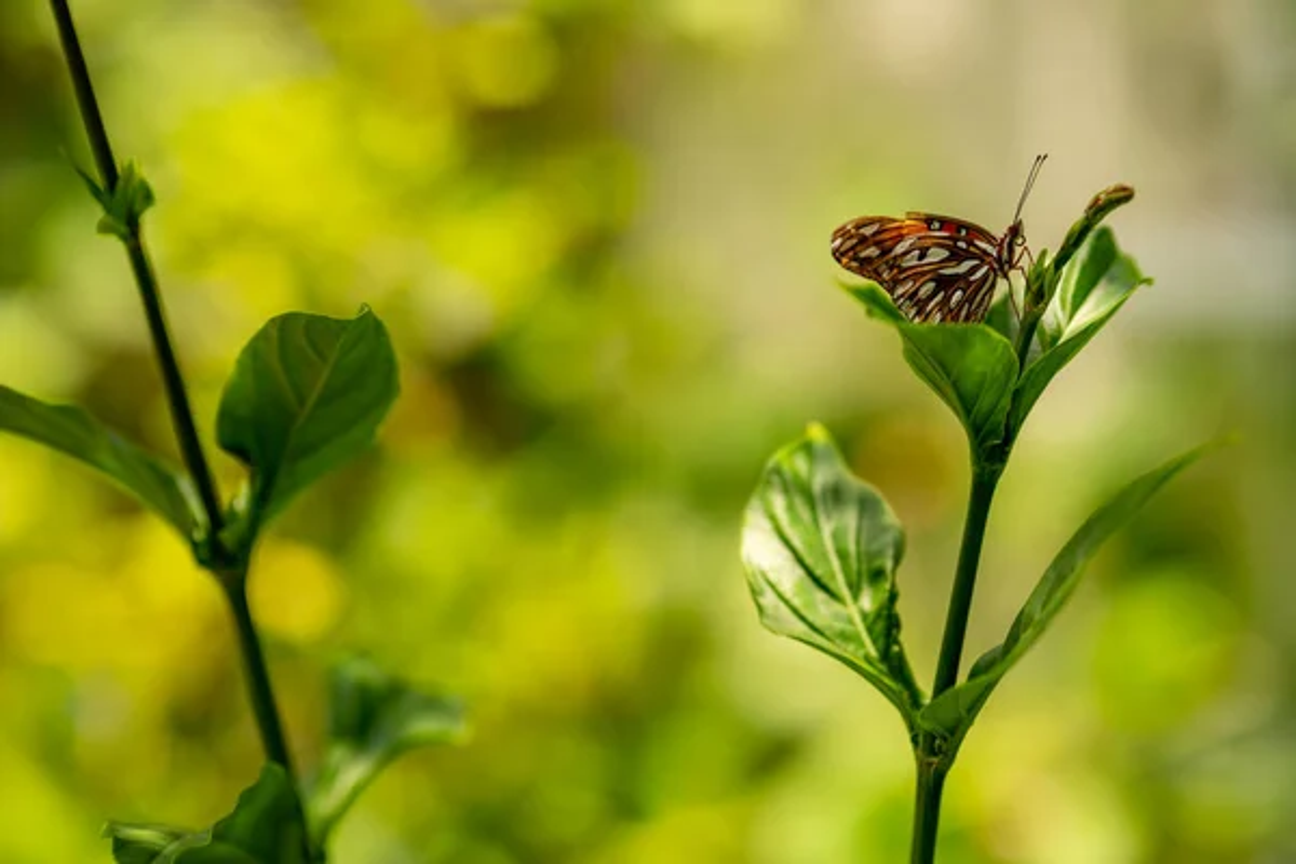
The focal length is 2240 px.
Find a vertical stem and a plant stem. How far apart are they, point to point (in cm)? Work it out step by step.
Vertical stem: pixel (949, 662), depth ≈ 50.2 cm
Plant stem: pixel (180, 402), depth ≈ 54.5 cm
Difference across the image ≈ 19.0 cm
Depth difference = 54.5 − 50.2 = 4.3 cm
Straight-line distance = √(difference across the image² + depth difference²) = √(19.0² + 4.3²) = 19.5 cm
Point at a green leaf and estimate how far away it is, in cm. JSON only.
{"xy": [1046, 603], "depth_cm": 48.9}
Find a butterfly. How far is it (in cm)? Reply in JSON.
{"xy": [934, 260], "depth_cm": 52.6}
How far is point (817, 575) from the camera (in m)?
0.557
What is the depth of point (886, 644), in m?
0.541
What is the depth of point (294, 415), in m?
0.589
